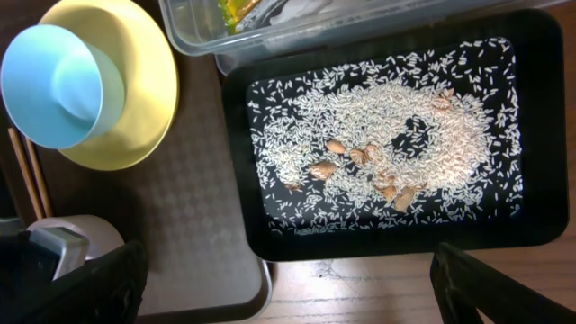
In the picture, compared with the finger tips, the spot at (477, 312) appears lower.
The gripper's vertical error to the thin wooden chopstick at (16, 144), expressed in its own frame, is 5.8 centimeters down.
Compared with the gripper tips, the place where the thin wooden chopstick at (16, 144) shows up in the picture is higher.
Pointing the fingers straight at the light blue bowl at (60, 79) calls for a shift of 25.9 centimeters to the left and 1.8 centimeters up.
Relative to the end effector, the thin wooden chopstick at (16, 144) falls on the left.
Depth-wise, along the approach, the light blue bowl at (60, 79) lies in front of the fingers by 26.6 centimeters.
